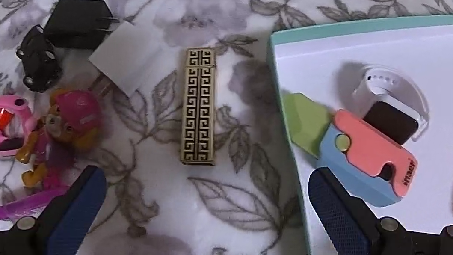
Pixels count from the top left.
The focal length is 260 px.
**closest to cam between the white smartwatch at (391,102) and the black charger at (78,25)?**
The white smartwatch is in front.

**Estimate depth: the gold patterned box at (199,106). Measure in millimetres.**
It's about 166 millimetres away.

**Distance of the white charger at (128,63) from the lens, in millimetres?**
I'd say 175 millimetres.

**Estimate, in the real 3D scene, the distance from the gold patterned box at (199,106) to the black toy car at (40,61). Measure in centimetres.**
It comes to 13.5 centimetres.

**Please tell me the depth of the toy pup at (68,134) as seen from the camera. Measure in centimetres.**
It's 16.0 centimetres away.

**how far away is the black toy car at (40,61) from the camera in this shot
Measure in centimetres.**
Depth: 18.3 centimetres.

